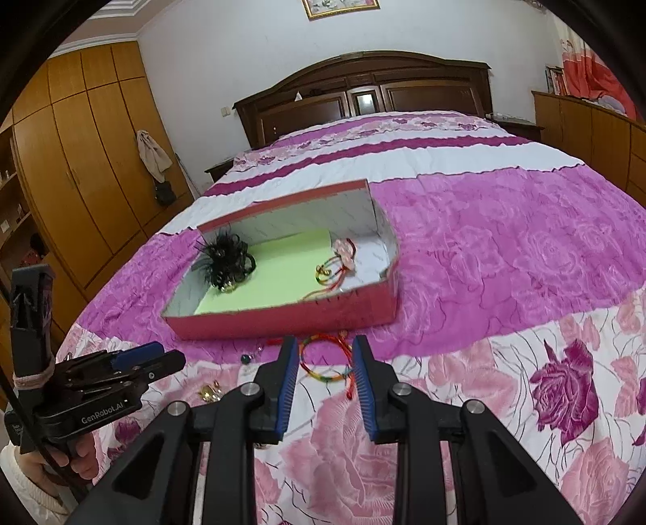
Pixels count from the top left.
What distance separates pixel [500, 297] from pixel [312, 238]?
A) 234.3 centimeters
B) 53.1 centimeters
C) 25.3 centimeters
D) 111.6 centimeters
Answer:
C
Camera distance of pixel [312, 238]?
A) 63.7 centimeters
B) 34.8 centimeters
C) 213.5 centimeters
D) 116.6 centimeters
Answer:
B
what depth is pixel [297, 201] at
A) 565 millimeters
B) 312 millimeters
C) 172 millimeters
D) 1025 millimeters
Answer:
B
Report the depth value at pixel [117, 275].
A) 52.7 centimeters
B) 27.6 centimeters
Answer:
A
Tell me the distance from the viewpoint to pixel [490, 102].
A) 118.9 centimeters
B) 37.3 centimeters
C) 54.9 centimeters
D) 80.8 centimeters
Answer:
A
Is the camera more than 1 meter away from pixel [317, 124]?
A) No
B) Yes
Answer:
B
